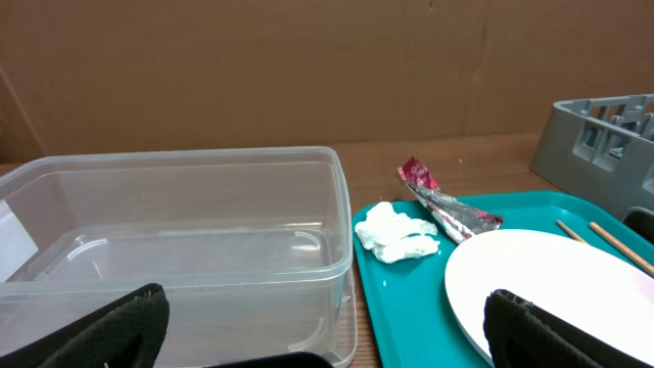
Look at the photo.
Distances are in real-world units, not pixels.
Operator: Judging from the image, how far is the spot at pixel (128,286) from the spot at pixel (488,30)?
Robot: 62.1 cm.
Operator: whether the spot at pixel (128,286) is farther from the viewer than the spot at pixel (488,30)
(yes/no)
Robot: No.
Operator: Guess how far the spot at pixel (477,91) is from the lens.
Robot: 60.6 cm.
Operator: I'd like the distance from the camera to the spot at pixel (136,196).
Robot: 36.4 cm.
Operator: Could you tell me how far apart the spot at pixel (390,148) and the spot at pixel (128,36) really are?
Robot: 46.5 cm.
